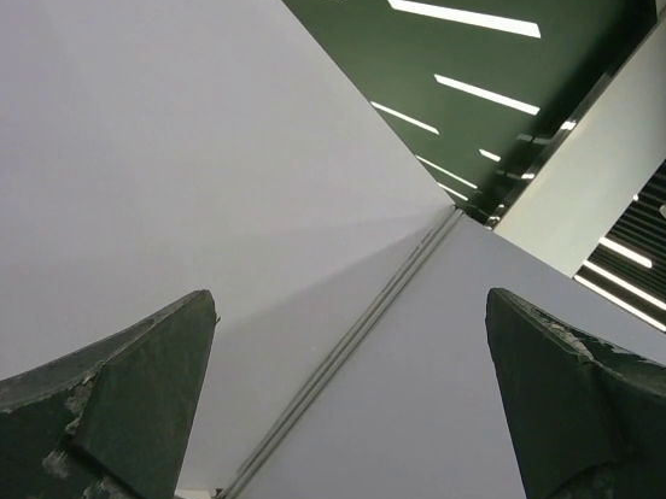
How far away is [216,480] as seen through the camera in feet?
3.917

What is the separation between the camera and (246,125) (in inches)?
30.28

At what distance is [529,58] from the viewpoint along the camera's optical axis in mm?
1472

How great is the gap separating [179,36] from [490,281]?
77.4cm

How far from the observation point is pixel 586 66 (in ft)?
5.083

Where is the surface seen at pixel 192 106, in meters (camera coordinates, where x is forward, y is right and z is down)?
(0.710, -0.211, -0.215)

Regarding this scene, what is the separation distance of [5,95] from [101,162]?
137 millimetres

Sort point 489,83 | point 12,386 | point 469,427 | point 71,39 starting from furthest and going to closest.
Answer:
point 489,83 > point 469,427 > point 71,39 > point 12,386

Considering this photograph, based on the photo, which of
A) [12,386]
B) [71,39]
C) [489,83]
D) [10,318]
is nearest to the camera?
[12,386]

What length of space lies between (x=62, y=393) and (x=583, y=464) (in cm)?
9.0

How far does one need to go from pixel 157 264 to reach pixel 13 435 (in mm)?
795

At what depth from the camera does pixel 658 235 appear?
106.06 inches

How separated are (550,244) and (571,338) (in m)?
1.899

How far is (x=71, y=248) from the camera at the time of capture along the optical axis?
0.726m

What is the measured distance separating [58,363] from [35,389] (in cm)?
1.6

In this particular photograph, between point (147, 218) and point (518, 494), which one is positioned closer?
point (147, 218)

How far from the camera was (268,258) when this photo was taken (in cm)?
93.6

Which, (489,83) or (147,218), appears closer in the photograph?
(147,218)

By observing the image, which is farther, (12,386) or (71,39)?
(71,39)

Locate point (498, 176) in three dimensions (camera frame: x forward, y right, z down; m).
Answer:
(1.613, 0.580, -0.255)

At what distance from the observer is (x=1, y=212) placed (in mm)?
654

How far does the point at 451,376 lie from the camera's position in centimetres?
100.6

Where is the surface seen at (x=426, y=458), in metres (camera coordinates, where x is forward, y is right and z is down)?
(0.971, 0.193, 0.431)
